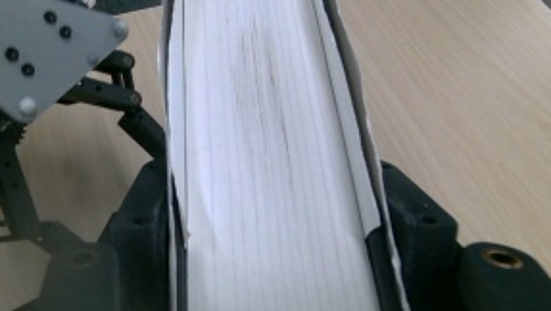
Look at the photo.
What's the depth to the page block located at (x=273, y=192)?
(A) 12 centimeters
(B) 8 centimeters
(B) 8 centimeters
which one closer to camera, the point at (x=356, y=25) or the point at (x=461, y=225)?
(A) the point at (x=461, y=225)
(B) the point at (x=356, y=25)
(A) the point at (x=461, y=225)
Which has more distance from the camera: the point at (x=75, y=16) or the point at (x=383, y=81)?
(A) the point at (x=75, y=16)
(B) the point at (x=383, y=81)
(B) the point at (x=383, y=81)
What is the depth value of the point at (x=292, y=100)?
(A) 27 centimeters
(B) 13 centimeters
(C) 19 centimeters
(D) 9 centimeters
(D) 9 centimeters
